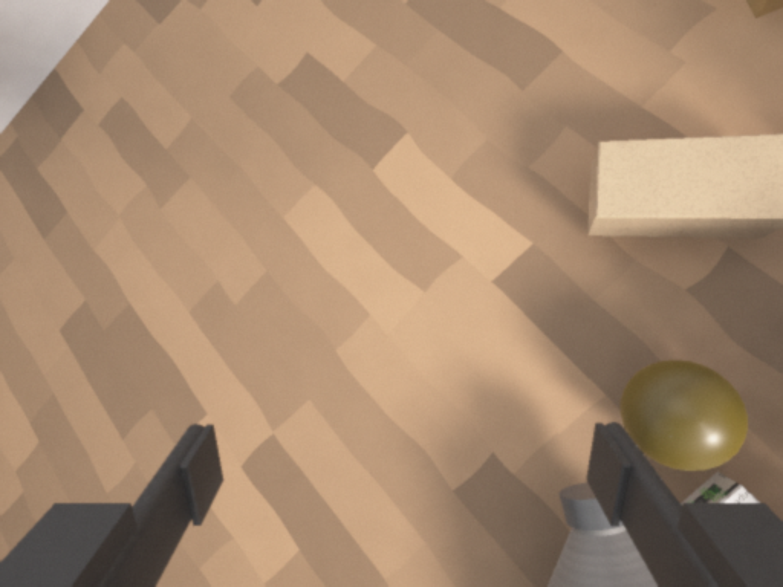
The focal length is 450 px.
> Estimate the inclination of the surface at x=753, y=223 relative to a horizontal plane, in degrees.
88
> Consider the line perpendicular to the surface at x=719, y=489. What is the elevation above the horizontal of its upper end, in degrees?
0
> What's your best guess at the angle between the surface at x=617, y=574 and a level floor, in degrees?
35
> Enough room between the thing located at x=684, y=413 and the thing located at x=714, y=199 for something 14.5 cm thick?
no
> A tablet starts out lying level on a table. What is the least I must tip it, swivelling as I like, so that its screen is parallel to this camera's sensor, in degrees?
19
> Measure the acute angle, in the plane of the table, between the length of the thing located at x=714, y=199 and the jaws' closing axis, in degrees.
6
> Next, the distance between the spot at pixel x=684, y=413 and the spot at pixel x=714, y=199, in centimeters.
10.3
